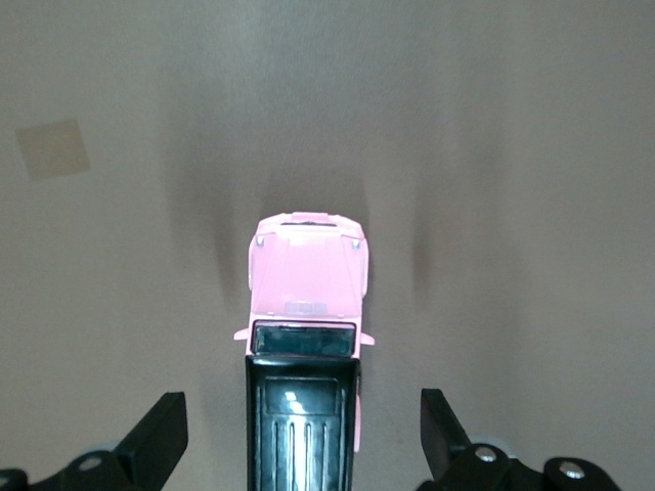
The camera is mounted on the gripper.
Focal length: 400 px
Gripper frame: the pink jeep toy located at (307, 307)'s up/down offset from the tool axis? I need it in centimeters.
up: 4.2
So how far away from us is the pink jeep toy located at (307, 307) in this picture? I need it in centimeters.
14.9
